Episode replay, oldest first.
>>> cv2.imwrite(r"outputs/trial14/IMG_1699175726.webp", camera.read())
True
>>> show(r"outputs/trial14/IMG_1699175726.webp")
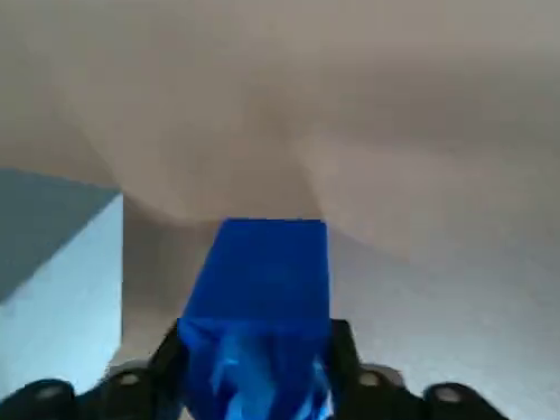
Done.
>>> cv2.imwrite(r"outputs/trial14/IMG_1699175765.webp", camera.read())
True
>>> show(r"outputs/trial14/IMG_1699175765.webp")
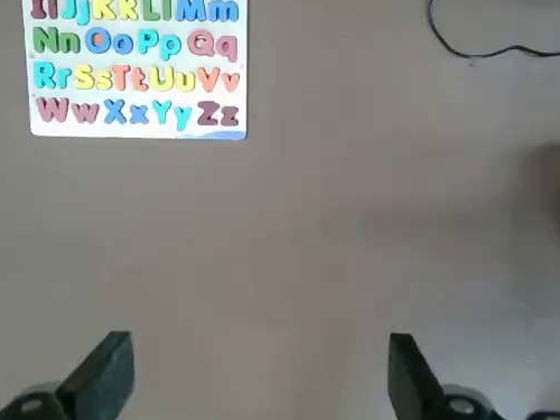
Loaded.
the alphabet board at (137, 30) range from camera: 57.3 cm.
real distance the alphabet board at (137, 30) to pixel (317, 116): 26.7 cm.
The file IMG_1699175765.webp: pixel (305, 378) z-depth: 67.5 cm.
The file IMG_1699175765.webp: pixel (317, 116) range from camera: 59.0 cm.
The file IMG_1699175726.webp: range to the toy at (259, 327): 12.8 cm.
